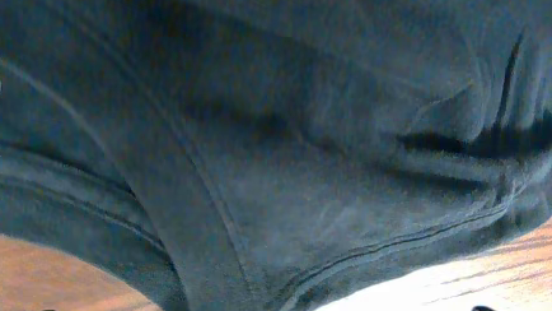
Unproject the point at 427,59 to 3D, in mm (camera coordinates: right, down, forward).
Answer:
(63, -40, 175)

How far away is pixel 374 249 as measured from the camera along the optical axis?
6.96 inches

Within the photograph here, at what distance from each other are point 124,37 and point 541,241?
24.0 centimetres

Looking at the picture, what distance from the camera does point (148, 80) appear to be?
129 mm

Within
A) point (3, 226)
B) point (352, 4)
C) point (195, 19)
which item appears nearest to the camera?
point (3, 226)

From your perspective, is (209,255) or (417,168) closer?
(209,255)

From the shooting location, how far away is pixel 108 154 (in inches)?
4.92

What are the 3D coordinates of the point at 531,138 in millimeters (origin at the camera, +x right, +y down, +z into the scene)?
(130, -9, 212)

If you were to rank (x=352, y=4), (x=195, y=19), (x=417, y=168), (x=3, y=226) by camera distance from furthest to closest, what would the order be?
(x=417, y=168) > (x=352, y=4) > (x=195, y=19) > (x=3, y=226)

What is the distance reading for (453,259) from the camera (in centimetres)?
20.1

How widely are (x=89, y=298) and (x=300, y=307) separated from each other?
0.263 feet

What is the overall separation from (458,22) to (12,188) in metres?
0.18

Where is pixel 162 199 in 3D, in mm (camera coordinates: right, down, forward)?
(-37, 14, 132)

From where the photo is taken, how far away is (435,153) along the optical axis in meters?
0.18

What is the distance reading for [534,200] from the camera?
22.2 centimetres

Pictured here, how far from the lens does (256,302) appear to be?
0.504 ft

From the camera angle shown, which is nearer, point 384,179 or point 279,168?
point 279,168

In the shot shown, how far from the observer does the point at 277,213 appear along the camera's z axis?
0.492 feet

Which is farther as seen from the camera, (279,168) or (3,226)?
(279,168)

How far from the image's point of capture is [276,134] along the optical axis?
0.15 metres

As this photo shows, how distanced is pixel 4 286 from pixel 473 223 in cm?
19.7

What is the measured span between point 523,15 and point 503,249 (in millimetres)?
117
